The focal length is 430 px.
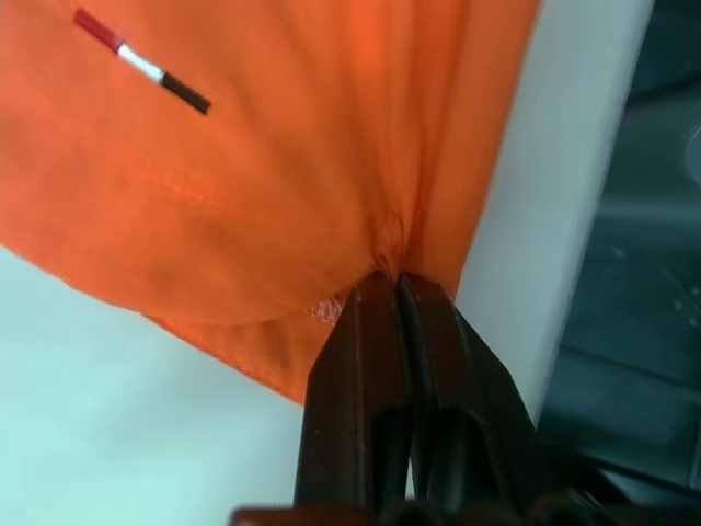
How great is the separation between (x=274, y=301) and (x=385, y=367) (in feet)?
0.13

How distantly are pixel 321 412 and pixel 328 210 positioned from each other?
0.146 feet

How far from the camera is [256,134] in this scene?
0.09 meters

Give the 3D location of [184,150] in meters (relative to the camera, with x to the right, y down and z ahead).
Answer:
(-0.037, -0.026, 0.097)

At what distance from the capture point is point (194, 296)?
9.9 cm

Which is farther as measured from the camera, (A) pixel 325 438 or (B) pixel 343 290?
(B) pixel 343 290

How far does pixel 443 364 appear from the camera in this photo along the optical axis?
6.5cm

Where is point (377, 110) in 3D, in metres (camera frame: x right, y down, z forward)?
(0.006, -0.033, 0.090)

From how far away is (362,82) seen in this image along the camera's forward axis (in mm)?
90

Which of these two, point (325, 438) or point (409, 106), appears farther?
point (409, 106)

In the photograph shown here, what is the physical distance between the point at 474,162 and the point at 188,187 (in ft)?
0.20

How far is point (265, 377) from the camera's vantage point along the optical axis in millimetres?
102

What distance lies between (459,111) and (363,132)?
20 millimetres

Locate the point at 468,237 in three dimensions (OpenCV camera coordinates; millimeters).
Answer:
(26, -6, 93)

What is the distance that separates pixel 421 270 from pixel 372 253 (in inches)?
0.42

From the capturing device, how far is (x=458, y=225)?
0.09 meters

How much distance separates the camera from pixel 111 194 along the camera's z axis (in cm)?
10.2

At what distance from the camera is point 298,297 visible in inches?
3.80

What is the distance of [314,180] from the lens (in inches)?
3.61

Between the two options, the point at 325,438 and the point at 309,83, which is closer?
the point at 325,438

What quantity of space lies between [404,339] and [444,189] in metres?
0.04
